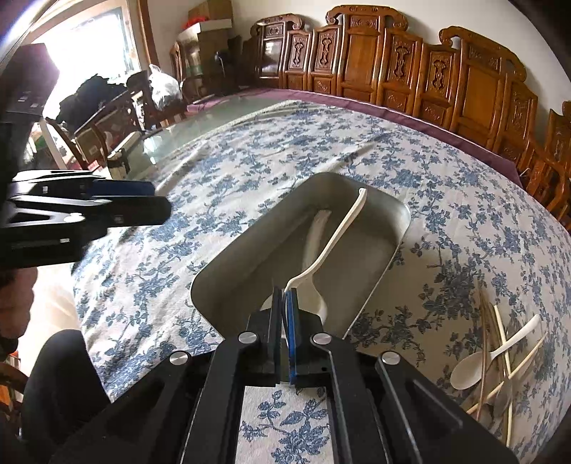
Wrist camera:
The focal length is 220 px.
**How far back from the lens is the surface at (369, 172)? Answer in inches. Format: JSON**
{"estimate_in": 13}

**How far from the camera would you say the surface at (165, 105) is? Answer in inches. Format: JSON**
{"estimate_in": 51}

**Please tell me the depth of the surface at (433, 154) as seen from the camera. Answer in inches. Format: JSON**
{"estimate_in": 15}

